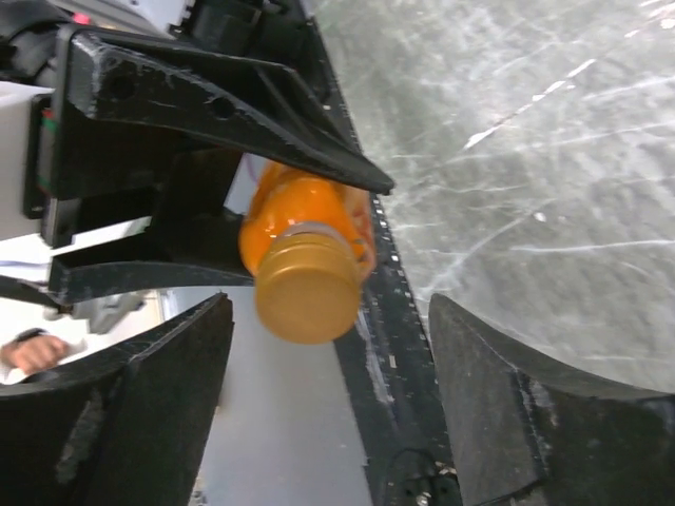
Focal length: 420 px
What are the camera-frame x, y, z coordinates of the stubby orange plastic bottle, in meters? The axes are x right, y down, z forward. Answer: (-0.014, -0.005, 0.151)
